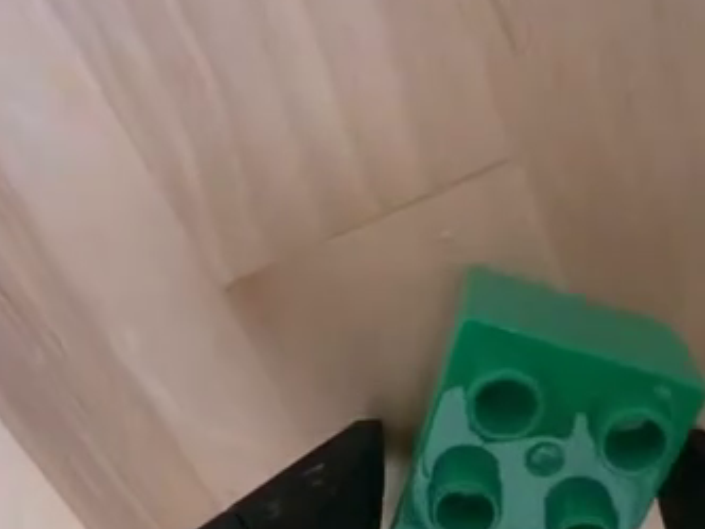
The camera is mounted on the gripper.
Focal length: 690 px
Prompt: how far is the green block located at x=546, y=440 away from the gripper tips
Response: 2.2 centimeters in a straight line.

